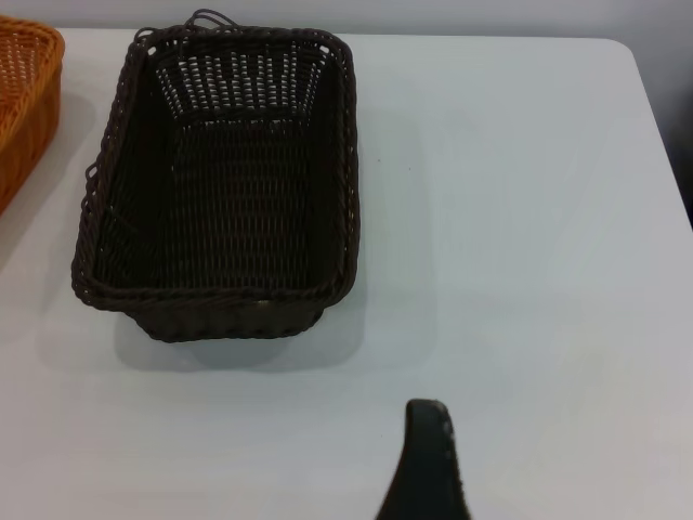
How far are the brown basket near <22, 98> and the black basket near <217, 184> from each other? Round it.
18 cm.
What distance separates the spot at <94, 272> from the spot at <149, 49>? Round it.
25 cm.
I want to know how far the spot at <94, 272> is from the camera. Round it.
47 cm.
